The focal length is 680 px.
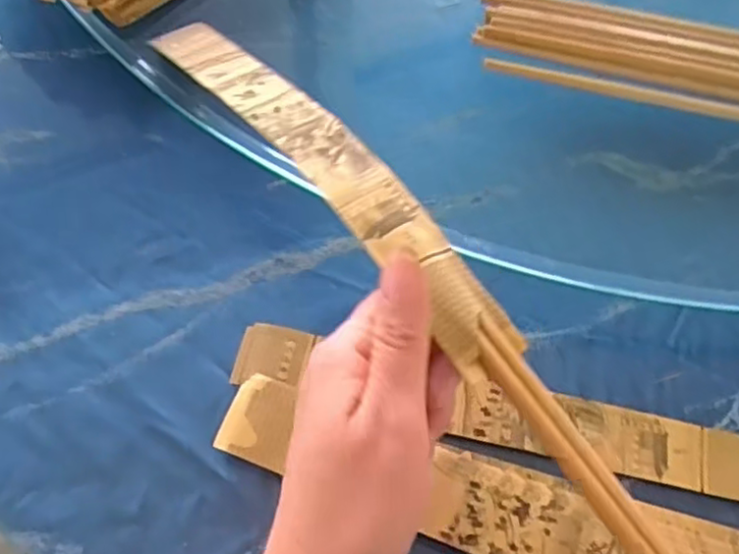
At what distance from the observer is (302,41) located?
38.2cm

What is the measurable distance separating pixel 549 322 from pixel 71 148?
27.7cm

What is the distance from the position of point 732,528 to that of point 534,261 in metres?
0.15

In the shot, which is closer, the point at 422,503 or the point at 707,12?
the point at 422,503

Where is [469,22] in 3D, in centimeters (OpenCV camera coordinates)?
(5.8, -14.7, 39.4)

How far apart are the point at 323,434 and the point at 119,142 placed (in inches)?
9.57

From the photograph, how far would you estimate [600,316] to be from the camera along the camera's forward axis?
0.36m

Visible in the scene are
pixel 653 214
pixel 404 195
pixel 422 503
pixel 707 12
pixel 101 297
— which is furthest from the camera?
pixel 707 12

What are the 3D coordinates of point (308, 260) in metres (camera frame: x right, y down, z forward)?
(-0.032, -0.009, 0.361)

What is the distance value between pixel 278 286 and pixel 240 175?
70 millimetres

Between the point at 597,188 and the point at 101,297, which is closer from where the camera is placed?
the point at 101,297

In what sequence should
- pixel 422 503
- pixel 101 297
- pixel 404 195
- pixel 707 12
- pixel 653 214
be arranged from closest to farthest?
pixel 422 503
pixel 404 195
pixel 101 297
pixel 653 214
pixel 707 12

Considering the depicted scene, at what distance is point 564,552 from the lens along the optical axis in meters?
0.28

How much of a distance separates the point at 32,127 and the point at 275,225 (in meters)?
0.15

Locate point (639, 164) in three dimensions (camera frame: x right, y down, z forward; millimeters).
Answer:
(156, -65, 395)

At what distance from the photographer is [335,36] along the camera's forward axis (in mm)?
388

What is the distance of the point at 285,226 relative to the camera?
0.37m

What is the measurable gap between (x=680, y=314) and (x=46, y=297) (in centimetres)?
32.5

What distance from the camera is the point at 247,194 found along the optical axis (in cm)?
37.3

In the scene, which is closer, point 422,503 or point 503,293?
point 422,503

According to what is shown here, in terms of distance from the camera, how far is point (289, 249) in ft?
1.19

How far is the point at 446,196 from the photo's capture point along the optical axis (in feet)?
1.22

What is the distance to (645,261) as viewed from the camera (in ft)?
1.21
